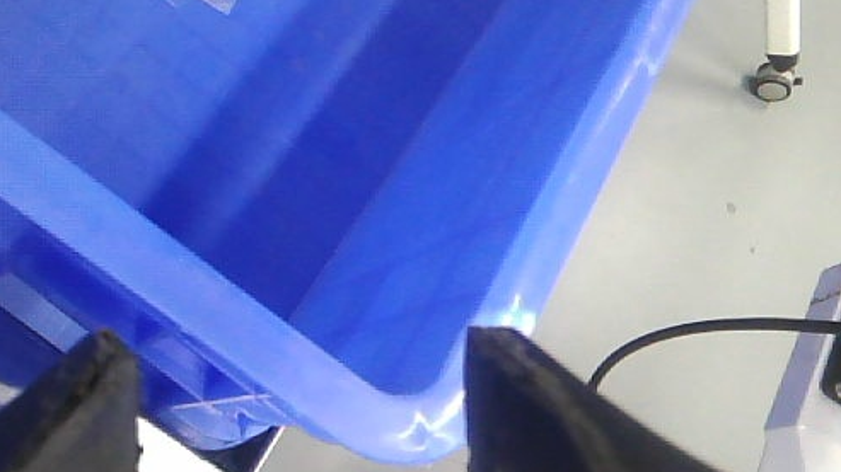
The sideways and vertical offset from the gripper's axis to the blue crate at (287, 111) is 0.1 centimetres to the left and 2.7 centimetres down.
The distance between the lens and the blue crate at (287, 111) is 38.7 centimetres.
